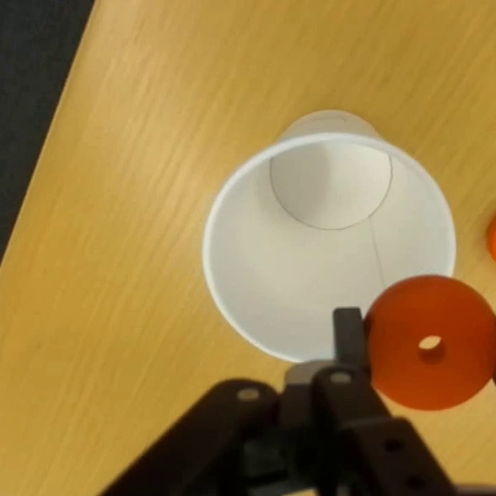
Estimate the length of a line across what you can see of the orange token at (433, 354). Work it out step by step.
Real span ≈ 3.5 cm
Opposite edges: (424, 276), (440, 408)
Span in pixels = sqrt((440 - 424)^2 + (408 - 276)^2) = 133 px
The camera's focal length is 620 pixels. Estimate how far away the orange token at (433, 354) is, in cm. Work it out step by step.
Depth = focal length * real span / span in pixels = 620 * 3.5 / 133 = 16.3 cm
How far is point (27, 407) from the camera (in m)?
0.384
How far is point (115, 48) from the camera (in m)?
0.291
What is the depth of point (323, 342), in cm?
24.6
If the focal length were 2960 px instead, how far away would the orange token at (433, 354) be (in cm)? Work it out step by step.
Depth = focal length * real span / span in pixels = 2960 * 3.5 / 133 = 77.9 cm
